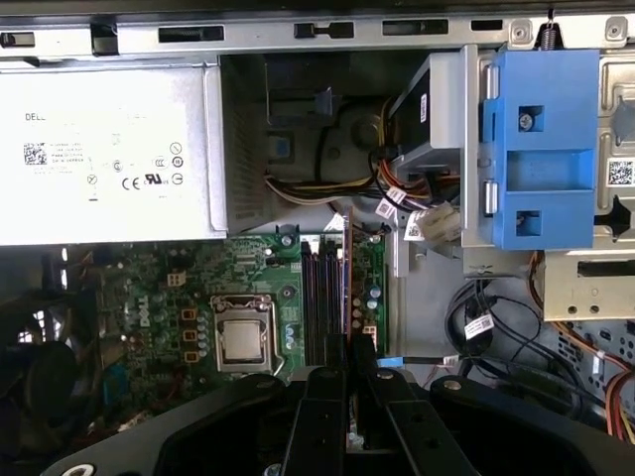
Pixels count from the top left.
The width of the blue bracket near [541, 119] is 0.04 m.
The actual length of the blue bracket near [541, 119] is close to 0.08 m.
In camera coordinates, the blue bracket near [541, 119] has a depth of 0.16 m.
